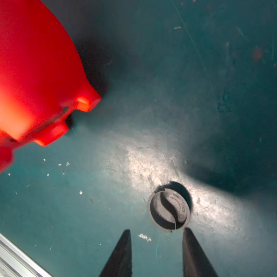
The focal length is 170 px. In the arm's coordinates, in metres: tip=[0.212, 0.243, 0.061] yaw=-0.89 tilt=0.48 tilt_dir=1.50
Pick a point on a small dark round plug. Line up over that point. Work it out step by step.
Small dark round plug: at (168, 209)
Spot straight below the gripper: (175, 200)
Offset right in the picture ≈ -0.006 m
Offset up in the picture ≈ -0.008 m
Picture right, in the arm's axes = (cos(yaw), sin(yaw)) = (cos(-0.89), sin(-0.89)) = (0.629, -0.777)
Picture up, in the arm's axes = (-sin(yaw), cos(yaw)) = (0.777, 0.629)
Move = offset right × picture right + offset up × picture up = -0.006 × (0.629, -0.777) + (-0.008) × (0.777, 0.629) = (-0.010, 0.000) m
New position = tip + move = (0.212, 0.243) + (-0.010, 0.000) = (0.202, 0.243) m
Length of the move = √((-0.010)² + 0.000²) = 0.010 m
Already lined up (within 0.02 m)? 0.010 < 0.02, so yes
